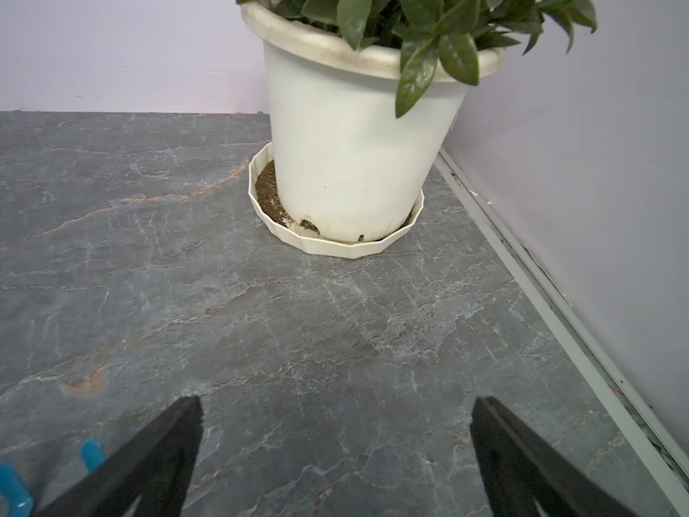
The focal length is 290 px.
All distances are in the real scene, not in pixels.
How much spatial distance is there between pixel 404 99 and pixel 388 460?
0.17 meters

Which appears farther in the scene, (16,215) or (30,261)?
(16,215)

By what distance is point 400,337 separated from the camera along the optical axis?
20.6 cm

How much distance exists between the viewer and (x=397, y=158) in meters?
0.18

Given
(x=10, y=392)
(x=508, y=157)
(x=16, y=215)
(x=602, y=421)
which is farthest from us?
(x=508, y=157)

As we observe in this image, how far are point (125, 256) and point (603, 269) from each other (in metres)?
0.40

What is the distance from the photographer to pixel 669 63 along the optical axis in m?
0.22

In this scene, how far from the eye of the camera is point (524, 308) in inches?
9.37

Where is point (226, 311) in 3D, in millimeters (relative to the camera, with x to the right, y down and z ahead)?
(-82, 34, 199)

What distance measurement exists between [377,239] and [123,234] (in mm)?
204

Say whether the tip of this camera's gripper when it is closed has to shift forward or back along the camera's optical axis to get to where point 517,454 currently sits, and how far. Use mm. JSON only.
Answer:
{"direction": "back", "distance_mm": 20}

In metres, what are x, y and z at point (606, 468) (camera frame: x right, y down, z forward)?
(0.151, 0.113, 0.176)

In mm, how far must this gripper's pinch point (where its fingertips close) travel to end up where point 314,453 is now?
79

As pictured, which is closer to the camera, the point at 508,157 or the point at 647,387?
the point at 647,387

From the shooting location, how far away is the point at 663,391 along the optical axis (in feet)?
0.76

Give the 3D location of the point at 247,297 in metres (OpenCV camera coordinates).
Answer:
(-0.071, 0.026, 0.208)

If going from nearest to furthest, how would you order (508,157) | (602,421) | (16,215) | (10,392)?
(10,392) < (602,421) < (16,215) < (508,157)

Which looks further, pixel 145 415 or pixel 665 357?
pixel 665 357

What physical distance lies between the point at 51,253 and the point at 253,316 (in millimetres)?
160

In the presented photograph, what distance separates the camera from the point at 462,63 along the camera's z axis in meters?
0.11

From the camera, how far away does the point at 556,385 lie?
0.20 m

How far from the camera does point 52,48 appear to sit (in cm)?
28.1

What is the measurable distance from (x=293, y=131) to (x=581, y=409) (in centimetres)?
24.9

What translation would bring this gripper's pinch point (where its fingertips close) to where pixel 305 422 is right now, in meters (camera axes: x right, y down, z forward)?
(-0.019, 0.038, 0.069)

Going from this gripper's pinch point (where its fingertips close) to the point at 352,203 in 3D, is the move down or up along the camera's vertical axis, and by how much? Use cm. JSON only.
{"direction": "up", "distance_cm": 8.5}

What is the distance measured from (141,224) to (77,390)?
124 mm

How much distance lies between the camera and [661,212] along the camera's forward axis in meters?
0.23
